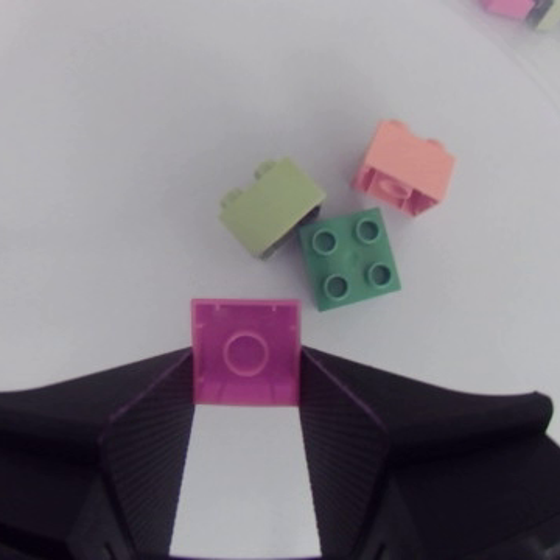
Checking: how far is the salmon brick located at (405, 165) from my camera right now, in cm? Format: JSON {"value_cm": 10.9}
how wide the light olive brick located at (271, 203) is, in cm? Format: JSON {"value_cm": 2.1}
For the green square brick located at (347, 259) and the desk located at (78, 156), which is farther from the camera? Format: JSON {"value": "desk"}
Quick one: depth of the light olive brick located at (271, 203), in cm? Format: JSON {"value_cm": 11.3}
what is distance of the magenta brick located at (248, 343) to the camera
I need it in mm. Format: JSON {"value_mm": 97}
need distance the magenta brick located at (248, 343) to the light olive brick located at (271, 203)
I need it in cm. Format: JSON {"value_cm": 4.5}
